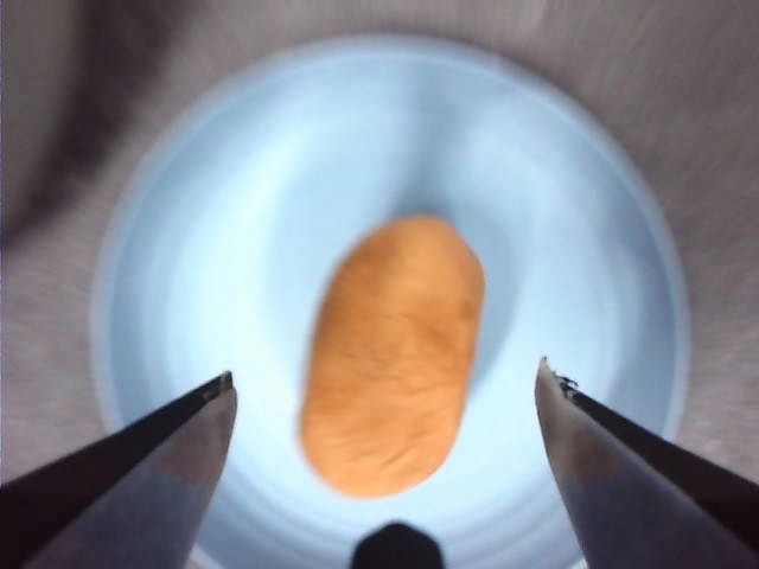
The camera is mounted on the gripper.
How long is the orange-brown potato at (394, 353) in reality, in centimeters? Digits only.
8.7

Give me the width of the orange-brown potato at (394, 353), please. Use centimeters. Digits only.
4.7

Find the depth of the light blue plate at (237, 178). Use centimeters. Digits only.
19.4

